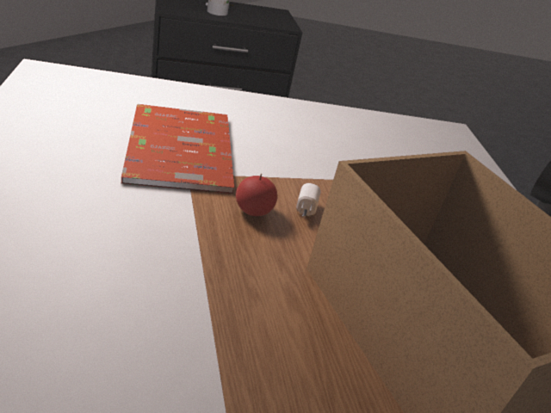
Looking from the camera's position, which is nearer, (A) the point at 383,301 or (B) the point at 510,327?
(A) the point at 383,301

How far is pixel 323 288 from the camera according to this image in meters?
0.678

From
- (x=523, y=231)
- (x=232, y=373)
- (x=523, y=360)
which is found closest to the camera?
(x=523, y=360)

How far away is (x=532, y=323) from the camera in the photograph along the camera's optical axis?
0.631 m

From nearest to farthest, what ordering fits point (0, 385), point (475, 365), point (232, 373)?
point (475, 365) → point (0, 385) → point (232, 373)

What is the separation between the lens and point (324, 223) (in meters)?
0.659

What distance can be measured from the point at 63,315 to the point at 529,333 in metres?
0.538

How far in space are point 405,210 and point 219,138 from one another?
0.367 m

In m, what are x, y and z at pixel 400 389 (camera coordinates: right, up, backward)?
(0.131, -0.192, -0.557)

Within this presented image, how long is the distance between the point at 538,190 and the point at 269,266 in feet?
1.362

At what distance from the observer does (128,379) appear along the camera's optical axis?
1.729 feet

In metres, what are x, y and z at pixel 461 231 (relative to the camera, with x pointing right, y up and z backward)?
(0.250, -0.033, -0.716)

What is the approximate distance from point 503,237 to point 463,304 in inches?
8.99

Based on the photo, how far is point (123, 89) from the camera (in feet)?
3.414

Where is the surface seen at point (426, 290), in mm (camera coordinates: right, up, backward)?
(144, -80, -505)

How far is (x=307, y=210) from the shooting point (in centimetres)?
80.2

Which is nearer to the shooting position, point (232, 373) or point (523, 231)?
point (232, 373)

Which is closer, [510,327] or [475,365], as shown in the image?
[475,365]

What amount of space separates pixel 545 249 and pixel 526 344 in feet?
0.406

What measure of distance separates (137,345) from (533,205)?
47.3 centimetres

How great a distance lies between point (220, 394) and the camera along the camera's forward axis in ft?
1.750

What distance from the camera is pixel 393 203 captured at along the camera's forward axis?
69.5 cm

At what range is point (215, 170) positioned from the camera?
84.3 centimetres
